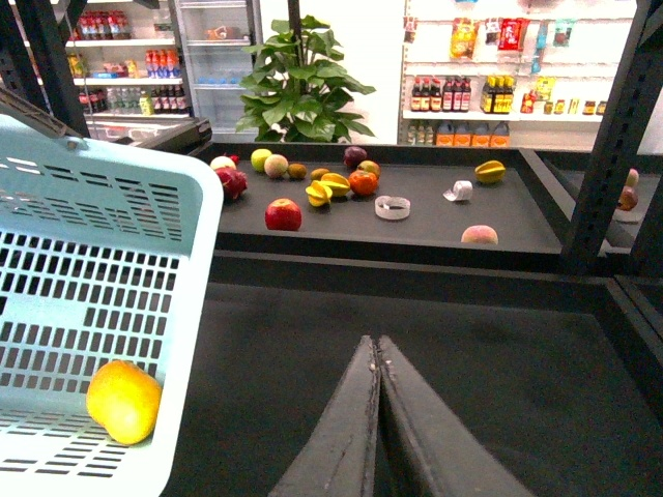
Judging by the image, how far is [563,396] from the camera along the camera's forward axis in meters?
0.59

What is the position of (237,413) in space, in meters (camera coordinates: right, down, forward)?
(-0.132, 0.224, 0.575)

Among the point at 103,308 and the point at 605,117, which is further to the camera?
the point at 605,117

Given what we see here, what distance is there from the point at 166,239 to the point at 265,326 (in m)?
0.30

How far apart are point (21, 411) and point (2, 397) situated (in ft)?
0.08

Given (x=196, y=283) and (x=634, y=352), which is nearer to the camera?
(x=196, y=283)

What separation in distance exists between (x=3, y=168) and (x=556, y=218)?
3.491ft

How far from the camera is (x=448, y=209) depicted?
3.731ft

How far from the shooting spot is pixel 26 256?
0.52 meters

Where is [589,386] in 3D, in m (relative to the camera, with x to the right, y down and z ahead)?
(0.381, 0.197, 0.604)

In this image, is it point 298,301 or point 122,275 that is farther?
point 298,301

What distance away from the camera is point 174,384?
313 mm

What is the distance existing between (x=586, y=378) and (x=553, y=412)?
3.86 inches

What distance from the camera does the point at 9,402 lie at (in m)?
0.45

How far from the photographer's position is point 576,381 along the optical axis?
612 millimetres

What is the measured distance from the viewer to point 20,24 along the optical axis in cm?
76.3

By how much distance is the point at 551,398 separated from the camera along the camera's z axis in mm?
587
